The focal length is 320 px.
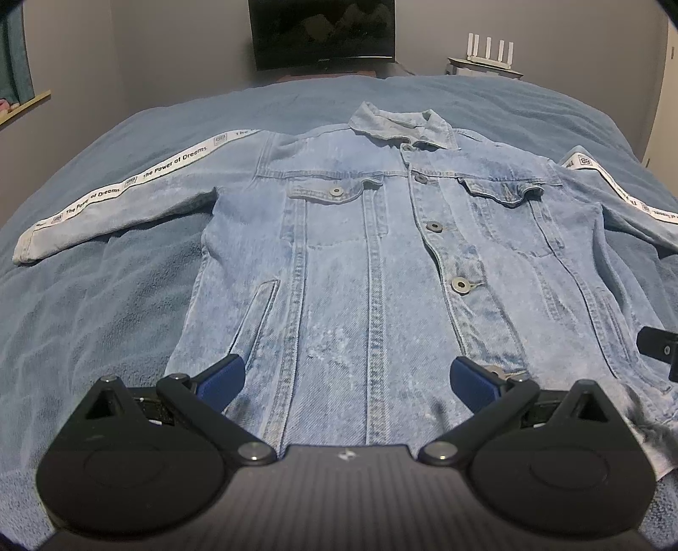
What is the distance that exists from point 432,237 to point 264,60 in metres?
1.577

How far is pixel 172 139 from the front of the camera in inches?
23.10

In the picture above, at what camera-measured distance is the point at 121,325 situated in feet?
0.805

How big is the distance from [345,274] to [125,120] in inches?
42.77

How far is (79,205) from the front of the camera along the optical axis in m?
0.401

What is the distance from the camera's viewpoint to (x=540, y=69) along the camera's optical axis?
4.259ft

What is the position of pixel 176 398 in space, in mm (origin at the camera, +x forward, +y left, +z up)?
(79, 49, -33)

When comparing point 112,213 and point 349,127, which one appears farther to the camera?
point 349,127

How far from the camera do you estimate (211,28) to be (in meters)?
1.237

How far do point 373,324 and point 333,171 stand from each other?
265 mm

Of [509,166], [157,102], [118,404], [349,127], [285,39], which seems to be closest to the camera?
[118,404]

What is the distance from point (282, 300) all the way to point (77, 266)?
0.318 meters

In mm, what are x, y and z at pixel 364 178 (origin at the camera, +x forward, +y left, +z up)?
(406, -26, 141)

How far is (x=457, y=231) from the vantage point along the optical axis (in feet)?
1.106

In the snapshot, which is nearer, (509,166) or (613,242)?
(613,242)

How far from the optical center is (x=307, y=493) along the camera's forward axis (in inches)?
1.91

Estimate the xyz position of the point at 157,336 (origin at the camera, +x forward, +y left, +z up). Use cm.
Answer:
(24.3, 16.6, -4.6)

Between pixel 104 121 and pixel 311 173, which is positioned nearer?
pixel 311 173

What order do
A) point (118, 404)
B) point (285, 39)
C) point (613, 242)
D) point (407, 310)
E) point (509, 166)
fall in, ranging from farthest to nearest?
point (285, 39) → point (509, 166) → point (613, 242) → point (407, 310) → point (118, 404)

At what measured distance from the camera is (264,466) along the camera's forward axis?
5.8 cm

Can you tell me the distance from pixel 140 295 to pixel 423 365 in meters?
0.268

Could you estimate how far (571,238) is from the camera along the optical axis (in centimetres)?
33.4

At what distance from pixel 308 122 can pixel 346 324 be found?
501 mm
